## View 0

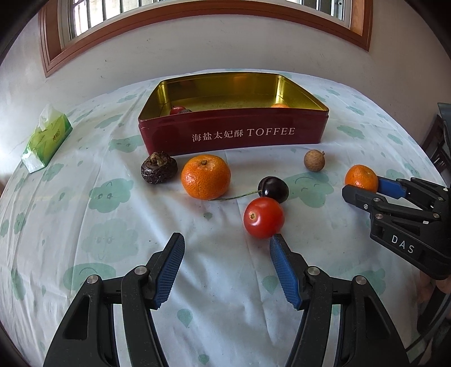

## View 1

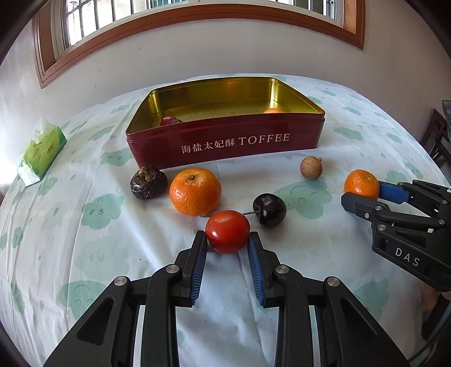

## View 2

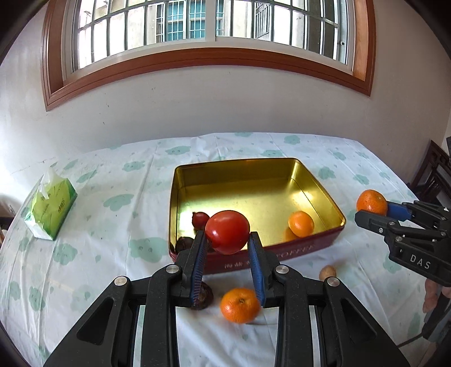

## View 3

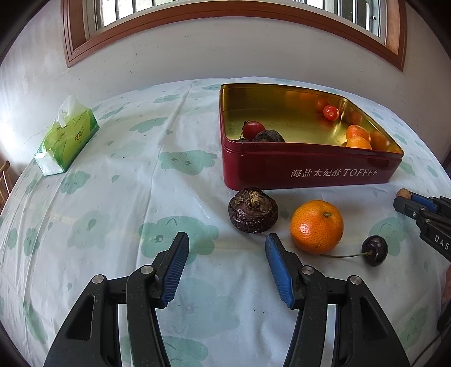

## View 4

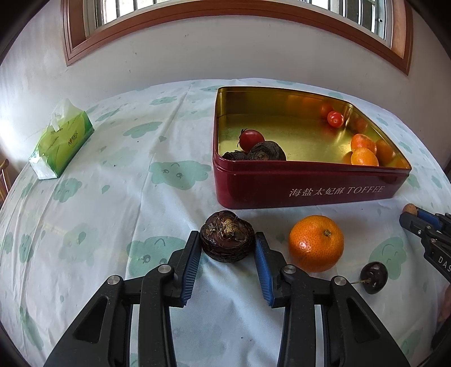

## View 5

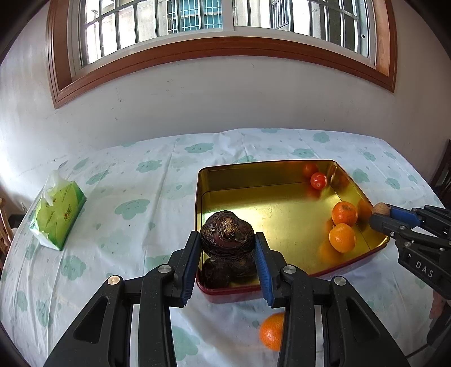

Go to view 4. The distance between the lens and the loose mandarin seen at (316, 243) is 9.5 centimetres.
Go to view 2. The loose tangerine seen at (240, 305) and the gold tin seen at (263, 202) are 18.7 centimetres apart.
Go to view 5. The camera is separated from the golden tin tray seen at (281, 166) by 26.7 centimetres.
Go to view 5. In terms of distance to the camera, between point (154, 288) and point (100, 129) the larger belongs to point (100, 129).
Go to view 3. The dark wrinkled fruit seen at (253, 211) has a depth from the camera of 12.3 centimetres.
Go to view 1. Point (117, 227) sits 13.9 centimetres from the camera.
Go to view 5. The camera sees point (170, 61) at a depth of 40.7 centimetres.
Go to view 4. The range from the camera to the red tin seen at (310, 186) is 12.8 centimetres.
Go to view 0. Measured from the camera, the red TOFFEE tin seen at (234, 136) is 18.8 centimetres away.
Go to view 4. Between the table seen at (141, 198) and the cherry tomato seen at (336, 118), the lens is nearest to the table.
